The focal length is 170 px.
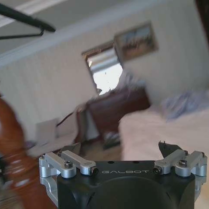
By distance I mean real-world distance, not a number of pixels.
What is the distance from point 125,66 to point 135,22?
928 millimetres

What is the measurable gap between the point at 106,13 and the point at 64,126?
2.498 metres

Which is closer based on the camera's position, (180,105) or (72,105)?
(180,105)

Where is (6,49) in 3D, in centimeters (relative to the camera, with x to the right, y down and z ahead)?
(-198.2, -112.7, 355.4)

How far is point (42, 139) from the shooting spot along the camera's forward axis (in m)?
3.546

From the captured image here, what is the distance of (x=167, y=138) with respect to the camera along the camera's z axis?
84.5 cm

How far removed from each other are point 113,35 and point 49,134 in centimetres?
244.6

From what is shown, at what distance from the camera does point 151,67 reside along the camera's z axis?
3.585 meters

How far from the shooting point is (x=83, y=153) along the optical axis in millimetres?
3242

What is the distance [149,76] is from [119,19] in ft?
4.350

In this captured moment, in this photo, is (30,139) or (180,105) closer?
(180,105)

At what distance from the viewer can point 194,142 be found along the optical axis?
2.306 feet

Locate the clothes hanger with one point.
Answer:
(14, 15)

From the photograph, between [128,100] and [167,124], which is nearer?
[167,124]

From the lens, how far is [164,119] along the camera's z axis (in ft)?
3.915

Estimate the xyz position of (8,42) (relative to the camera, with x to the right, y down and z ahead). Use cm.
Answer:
(-181.3, -117.3, 330.9)

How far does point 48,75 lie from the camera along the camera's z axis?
374.8 cm

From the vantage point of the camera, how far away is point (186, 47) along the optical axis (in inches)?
137.78
